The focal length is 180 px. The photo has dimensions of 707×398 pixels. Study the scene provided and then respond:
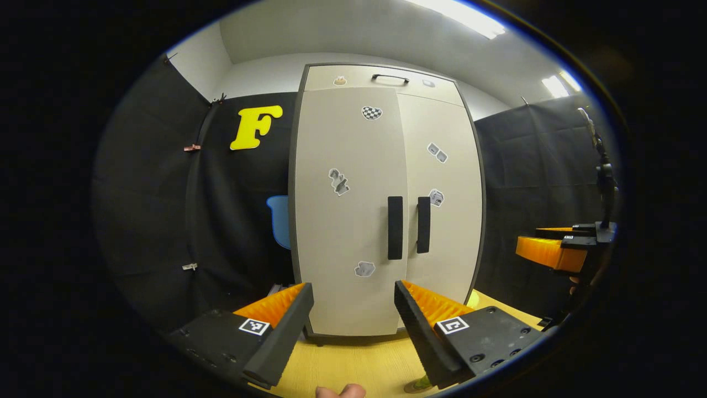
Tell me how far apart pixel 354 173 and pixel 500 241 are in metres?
1.126

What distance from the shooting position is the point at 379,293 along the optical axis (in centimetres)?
35.2

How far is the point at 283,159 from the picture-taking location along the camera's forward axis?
855 mm

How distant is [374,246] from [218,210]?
2.755 ft

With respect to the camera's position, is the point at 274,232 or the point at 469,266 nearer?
the point at 469,266

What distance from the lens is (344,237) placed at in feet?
1.186

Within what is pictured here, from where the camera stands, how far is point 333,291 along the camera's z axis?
35.8 centimetres

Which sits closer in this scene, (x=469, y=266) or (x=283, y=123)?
(x=469, y=266)

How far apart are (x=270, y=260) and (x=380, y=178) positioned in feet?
2.581

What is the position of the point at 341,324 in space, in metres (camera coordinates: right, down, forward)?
(-0.028, 0.363, 0.355)

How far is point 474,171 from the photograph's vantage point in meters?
0.403

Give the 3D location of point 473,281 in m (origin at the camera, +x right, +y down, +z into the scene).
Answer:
(0.366, 0.271, 0.389)

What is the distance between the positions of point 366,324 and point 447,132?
2.027 ft

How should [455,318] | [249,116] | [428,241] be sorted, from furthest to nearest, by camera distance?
[249,116] → [428,241] → [455,318]

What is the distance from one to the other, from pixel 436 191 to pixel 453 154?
0.131 metres

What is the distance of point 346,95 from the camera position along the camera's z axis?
1.224 ft

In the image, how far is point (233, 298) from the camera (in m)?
0.728

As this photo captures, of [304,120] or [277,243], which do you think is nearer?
[304,120]

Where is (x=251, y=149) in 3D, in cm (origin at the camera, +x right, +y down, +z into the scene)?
(-54.3, -32.0, 80.6)

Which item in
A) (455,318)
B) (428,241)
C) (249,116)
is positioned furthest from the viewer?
(249,116)

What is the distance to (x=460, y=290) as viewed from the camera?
0.384 meters

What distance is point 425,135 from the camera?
39.3 cm

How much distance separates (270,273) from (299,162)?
77.4 cm
